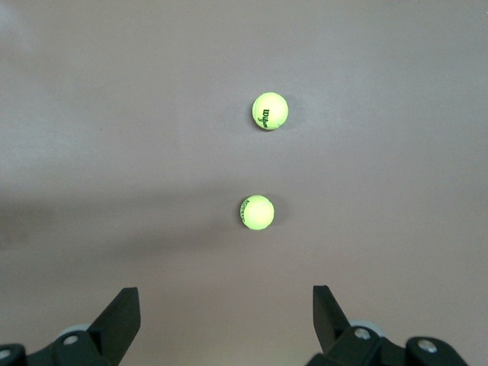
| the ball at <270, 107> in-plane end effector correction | right 5.9 centimeters, up 15.5 centimeters |
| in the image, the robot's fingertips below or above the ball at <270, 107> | below |
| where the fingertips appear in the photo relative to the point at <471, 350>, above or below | above |
